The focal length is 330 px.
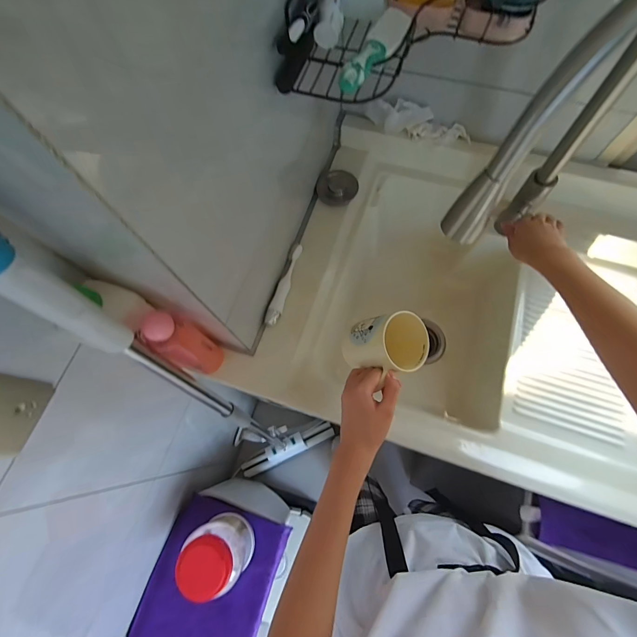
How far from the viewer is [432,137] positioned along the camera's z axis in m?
0.659

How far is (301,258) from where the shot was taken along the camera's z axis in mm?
637

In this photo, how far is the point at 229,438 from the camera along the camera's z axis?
1254 mm

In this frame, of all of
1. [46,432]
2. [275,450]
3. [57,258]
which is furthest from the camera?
[275,450]

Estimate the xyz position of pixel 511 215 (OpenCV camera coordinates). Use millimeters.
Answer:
(346, -186, 596)

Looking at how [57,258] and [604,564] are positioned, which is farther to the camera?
[604,564]

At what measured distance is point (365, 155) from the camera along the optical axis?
0.709 metres

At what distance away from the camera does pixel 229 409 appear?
69.6cm

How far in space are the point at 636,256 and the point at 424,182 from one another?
425 mm

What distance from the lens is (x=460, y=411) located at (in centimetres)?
69.7

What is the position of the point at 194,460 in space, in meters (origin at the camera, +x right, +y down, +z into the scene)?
(-0.382, 0.438, 1.024)

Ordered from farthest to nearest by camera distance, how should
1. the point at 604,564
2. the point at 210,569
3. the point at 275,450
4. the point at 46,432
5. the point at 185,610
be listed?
the point at 275,450 → the point at 185,610 → the point at 210,569 → the point at 604,564 → the point at 46,432

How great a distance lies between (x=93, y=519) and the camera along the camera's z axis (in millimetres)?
600

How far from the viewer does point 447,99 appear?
621 millimetres

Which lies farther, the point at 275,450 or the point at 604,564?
the point at 275,450

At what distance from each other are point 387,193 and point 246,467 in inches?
44.20

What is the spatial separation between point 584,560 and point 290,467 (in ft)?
3.214

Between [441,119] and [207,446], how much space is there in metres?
1.110

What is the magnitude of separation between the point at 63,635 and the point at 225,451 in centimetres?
64.5

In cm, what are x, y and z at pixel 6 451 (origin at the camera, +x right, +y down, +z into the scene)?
(-36.3, 15.5, 38.7)

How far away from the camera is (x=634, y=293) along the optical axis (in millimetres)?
606

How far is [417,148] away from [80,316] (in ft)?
2.157

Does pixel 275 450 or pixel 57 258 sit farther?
pixel 275 450
